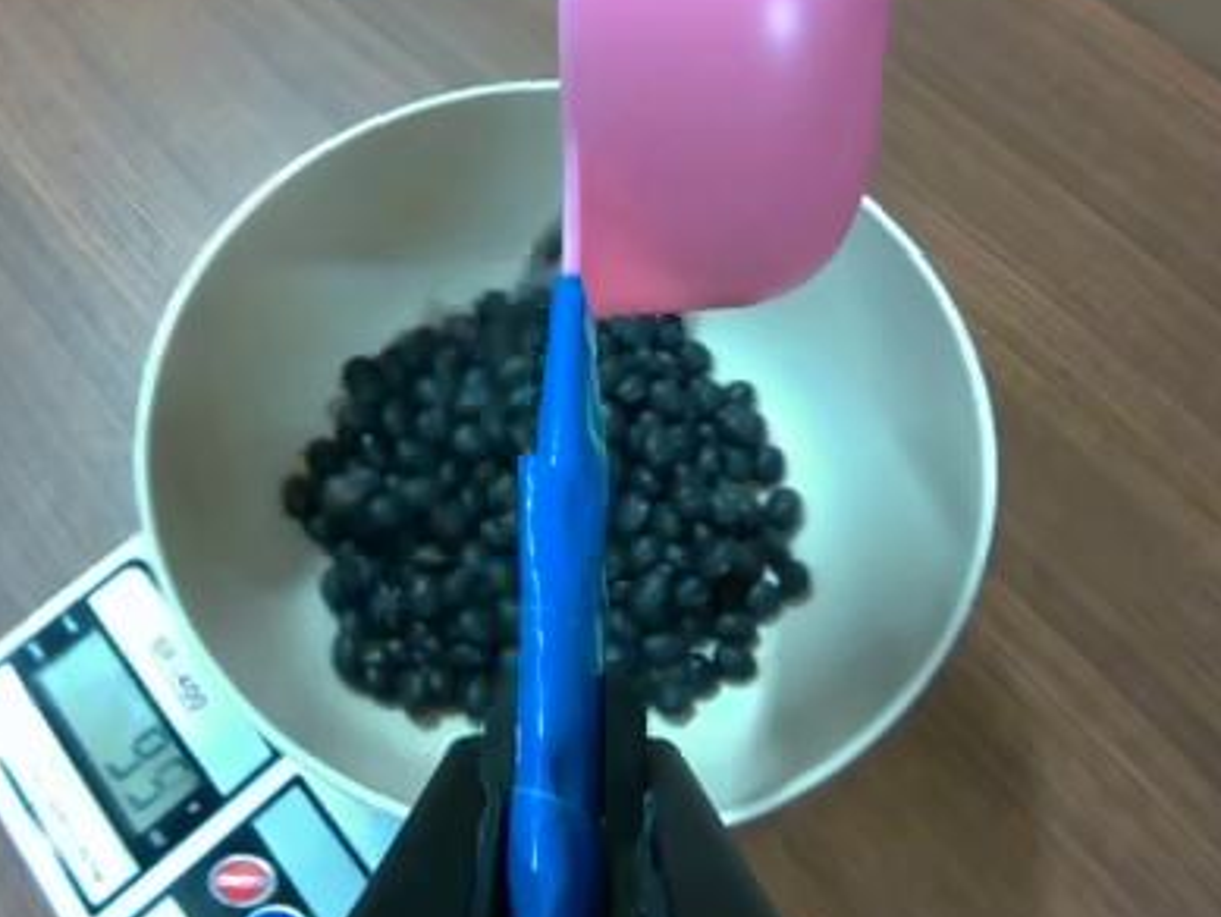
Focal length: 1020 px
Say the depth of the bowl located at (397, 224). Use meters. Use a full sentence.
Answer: The bowl located at (397, 224) is at a depth of 0.25 meters.
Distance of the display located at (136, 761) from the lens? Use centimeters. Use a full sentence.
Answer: The display located at (136, 761) lies at roughly 25 centimeters from the camera.
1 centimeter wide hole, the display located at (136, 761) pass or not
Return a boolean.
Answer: False
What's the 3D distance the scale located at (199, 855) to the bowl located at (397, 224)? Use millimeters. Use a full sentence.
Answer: The real-world distance between the scale located at (199, 855) and the bowl located at (397, 224) is approximately 157 millimeters.
